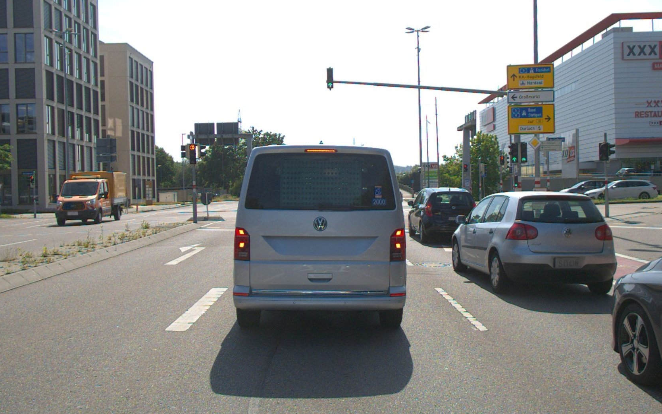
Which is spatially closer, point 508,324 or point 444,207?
point 508,324

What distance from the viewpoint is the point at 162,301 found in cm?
884

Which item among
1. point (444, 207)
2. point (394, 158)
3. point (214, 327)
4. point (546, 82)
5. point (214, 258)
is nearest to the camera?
point (394, 158)

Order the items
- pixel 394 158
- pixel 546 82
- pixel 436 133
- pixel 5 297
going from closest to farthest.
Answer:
pixel 394 158 < pixel 5 297 < pixel 546 82 < pixel 436 133

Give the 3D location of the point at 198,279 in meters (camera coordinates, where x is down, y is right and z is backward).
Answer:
(1.16, -2.23, -10.86)

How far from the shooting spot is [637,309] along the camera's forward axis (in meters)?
5.27

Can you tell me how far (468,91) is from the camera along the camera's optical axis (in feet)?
89.3

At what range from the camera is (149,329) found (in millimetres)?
7017

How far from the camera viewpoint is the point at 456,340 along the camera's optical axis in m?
6.55

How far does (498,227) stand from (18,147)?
224ft

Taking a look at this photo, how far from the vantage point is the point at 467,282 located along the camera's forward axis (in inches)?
416

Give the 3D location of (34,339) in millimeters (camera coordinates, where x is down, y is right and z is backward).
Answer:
(1296, -3038, -6671)

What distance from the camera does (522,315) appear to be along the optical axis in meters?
7.88

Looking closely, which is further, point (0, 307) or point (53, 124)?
point (53, 124)

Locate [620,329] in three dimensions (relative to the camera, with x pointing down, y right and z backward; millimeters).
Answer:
(1023, 2553, -5612)

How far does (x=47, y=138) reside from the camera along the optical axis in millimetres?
68369

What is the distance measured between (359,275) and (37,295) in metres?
5.38

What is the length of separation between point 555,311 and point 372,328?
268cm

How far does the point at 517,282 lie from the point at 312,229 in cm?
439

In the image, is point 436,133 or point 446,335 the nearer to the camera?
point 446,335

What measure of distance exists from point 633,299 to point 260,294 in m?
3.45

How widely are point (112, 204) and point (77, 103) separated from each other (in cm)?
4824

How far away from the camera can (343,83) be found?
27.2m
